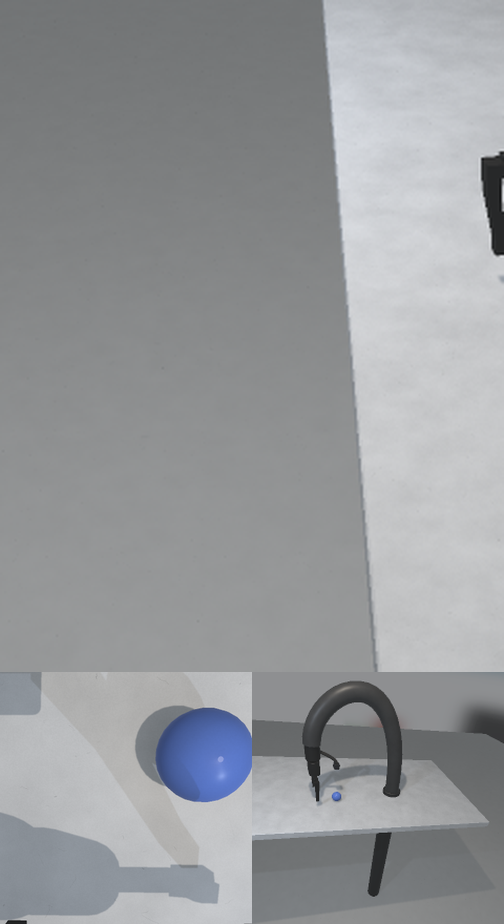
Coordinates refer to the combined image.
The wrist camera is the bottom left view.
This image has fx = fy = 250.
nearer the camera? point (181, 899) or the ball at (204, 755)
the ball at (204, 755)
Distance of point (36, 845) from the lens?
roughly 0.149 m
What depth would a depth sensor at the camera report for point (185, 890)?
roughly 0.158 m
